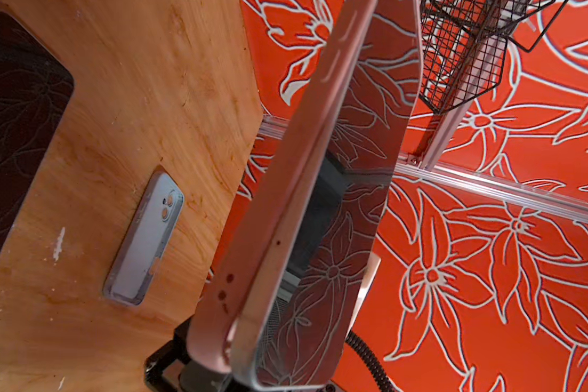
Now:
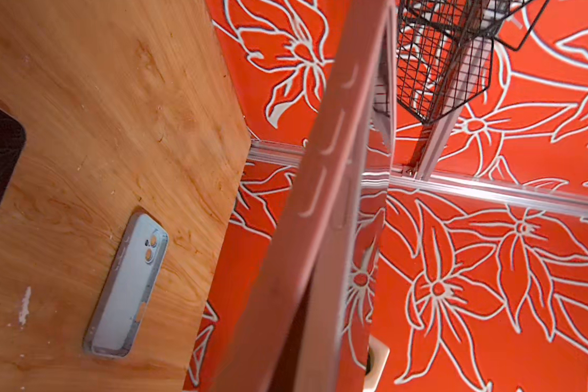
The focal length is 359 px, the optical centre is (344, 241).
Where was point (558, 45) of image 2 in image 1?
[568, 50]
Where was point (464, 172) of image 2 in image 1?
[466, 165]
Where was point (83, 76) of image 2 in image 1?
[123, 35]
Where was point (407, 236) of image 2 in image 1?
[406, 223]
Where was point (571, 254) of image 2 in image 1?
[561, 254]
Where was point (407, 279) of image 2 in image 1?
[403, 263]
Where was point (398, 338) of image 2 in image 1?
[390, 319]
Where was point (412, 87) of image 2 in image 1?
[427, 77]
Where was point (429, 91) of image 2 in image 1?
[442, 83]
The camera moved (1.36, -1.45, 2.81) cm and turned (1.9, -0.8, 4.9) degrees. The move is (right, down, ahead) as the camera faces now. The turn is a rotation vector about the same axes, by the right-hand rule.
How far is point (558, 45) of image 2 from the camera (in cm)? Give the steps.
Same point in image 1: (568, 50)
Lens distortion: small, but non-square pixels can throw off triangulation
Depth by eye ≈ 49.9 cm
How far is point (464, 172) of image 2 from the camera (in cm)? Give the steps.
Same point in image 1: (466, 165)
Lens distortion: small
Corrected for the turn = (466, 165) rotated by (-1.9, 0.8, -4.9) degrees = (464, 167)
Shift in y = 167 − 172 = -5 px, too small to triangulate
Depth by eye ≈ 81.2 cm
